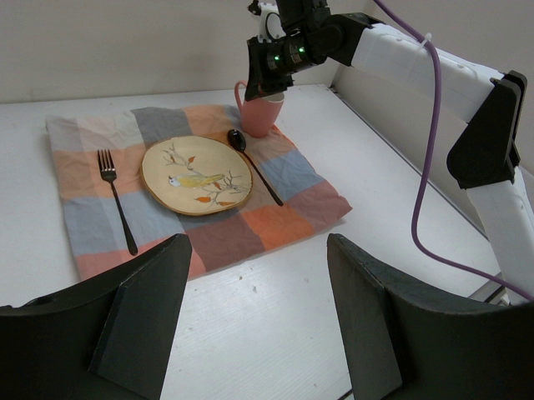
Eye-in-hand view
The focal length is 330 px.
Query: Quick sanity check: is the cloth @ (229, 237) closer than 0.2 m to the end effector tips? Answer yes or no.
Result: No.
